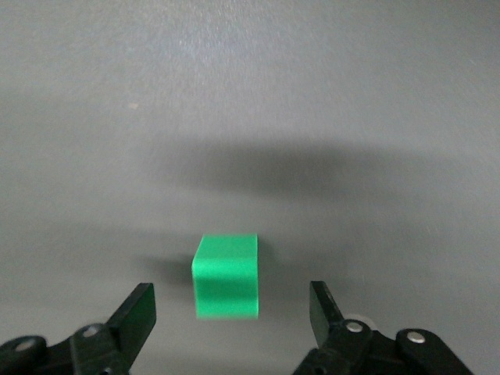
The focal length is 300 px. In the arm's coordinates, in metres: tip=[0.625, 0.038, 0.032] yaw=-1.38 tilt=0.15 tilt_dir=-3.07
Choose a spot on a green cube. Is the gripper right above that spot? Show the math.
Green cube: pixel (224, 262)
Going straight down, the gripper lands at: (233, 305)
Gap right in the picture ~ -0.003 m
Gap up in the picture ~ 0.027 m
Picture right, in the arm's axes = (cos(yaw), sin(yaw)) = (cos(-1.38), sin(-1.38)) = (0.190, -0.982)
Picture up, in the arm's axes = (-sin(yaw), cos(yaw)) = (0.982, 0.190)
Move = gap right * picture right + gap up * picture up = -0.003 * (0.190, -0.982) + 0.027 * (0.982, 0.190) = (0.026, 0.008) m
New position = tip + move = (0.625, 0.038) + (0.026, 0.008) = (0.651, 0.046) m
Length of the move = sqrt(0.026**2 + 0.008**2) = 0.027 m
Lined up (within 0.02 m)? 0.027 >= 0.02, so no
